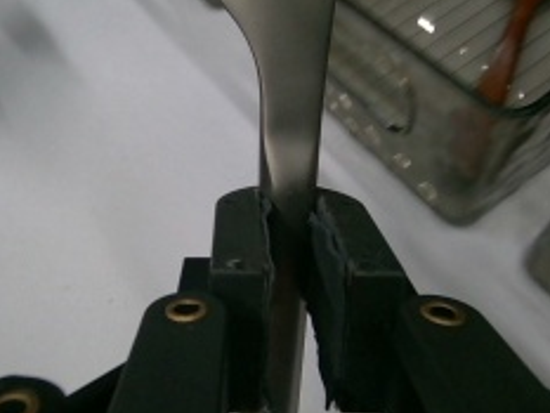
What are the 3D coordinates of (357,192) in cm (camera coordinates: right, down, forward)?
(3.5, -0.6, 22.6)

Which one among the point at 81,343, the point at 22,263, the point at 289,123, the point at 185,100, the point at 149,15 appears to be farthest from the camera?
the point at 149,15

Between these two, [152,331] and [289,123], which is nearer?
[152,331]

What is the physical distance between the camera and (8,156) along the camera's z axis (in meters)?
0.259

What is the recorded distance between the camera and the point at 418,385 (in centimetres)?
6.5

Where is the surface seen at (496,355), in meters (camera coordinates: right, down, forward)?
(0.027, 0.018, 0.064)

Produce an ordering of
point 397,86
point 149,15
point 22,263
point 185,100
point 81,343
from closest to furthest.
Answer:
point 397,86
point 81,343
point 22,263
point 185,100
point 149,15

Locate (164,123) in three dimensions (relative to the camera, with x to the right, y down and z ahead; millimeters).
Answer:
(-57, -42, 257)

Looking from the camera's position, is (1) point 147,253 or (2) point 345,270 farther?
(1) point 147,253

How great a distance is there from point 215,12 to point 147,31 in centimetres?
4.1

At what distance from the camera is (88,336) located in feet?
0.687

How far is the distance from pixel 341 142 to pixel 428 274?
71mm

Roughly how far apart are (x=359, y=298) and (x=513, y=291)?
0.482 ft

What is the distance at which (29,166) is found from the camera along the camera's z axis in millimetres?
254

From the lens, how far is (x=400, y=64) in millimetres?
173

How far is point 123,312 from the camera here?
0.212 m

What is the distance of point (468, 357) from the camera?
0.208 ft

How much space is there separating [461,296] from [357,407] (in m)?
0.134

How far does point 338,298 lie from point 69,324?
6.65 inches

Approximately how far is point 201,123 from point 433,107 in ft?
0.394

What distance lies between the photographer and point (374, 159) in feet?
0.763

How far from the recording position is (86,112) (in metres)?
0.266

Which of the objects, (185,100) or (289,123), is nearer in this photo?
(289,123)
